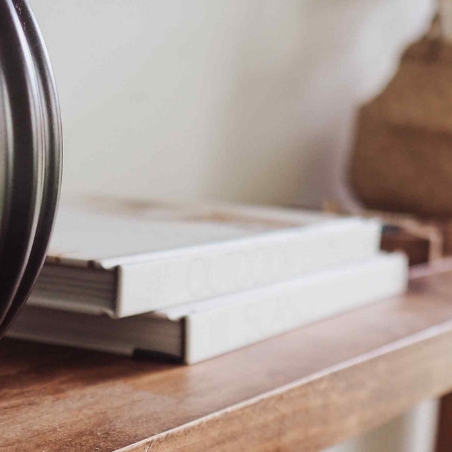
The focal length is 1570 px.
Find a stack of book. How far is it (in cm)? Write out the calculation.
Location: (198, 277)
Edge pixels: (34, 288), (405, 260)
Size in pixels = √((405 − 34)² + (288 − 260)²) = 372 px
True size ≈ 24.2 cm
Depth = focal length × true size / size in pixels = 1570 × 24.2 / 372 = 102.1 cm
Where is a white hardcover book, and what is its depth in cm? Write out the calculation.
Location: (219, 315)
Edge pixels: (9, 335), (406, 284)
Size in pixels = √((406 − 9)² + (335 − 284)²) = 400 px
True size ≈ 25.6 cm
Depth = focal length × true size / size in pixels = 1570 × 25.6 / 400 = 100.5 cm
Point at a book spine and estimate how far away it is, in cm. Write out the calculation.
Location: (237, 268)
Edge pixels: (118, 293), (378, 237)
Size in pixels = √((378 − 118)² + (293 − 237)²) = 266 px
True size ≈ 17.4 cm
Depth = focal length × true size / size in pixels = 1570 × 17.4 / 266 = 102.7 cm
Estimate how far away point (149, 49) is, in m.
1.34
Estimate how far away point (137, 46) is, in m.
1.33
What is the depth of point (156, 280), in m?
0.96
